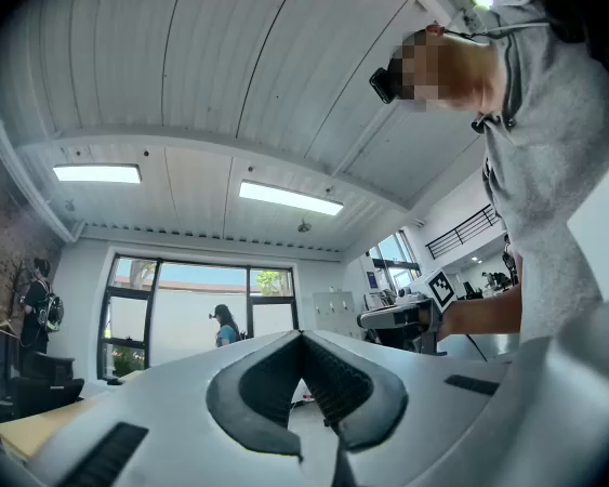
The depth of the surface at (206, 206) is 6.5 ft.
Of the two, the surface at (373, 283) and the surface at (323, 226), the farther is the surface at (373, 283).
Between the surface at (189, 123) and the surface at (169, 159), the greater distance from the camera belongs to the surface at (169, 159).
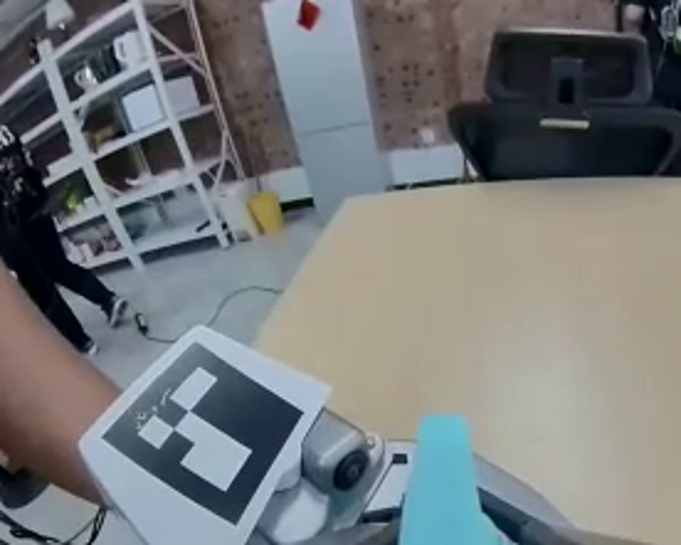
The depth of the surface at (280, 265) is 8.3 ft.
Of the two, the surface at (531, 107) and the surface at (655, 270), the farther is the surface at (531, 107).
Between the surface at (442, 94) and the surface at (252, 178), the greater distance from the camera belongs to the surface at (252, 178).
